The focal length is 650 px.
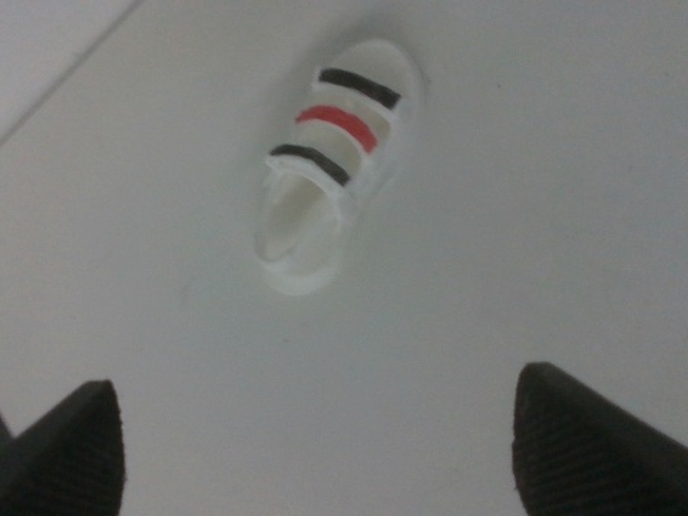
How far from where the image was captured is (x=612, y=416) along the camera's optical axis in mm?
96

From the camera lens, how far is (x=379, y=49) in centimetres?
32.4

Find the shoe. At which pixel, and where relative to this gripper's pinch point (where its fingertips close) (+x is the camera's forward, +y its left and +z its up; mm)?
(327,175), offset (161, 4, 65)

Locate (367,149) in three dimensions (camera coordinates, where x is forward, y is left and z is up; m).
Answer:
(0.288, -0.010, 0.048)

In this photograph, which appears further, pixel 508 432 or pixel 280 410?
pixel 280 410

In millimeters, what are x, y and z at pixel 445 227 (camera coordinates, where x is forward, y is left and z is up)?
(312, -48, 15)

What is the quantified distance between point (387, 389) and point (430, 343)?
0.102 ft

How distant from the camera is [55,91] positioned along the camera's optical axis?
1.281 ft

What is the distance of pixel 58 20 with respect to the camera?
0.35 meters

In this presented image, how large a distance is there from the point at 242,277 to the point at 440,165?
0.390 ft

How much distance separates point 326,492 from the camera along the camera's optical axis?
1.069ft

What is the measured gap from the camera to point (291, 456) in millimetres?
332

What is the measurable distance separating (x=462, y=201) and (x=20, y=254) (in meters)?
0.27

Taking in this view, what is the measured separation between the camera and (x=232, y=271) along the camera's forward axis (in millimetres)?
348

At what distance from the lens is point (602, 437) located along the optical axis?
91 mm

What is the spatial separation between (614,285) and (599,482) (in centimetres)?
21.6

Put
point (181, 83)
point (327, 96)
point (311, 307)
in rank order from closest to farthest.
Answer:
point (327, 96) < point (311, 307) < point (181, 83)

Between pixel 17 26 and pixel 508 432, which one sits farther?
pixel 17 26
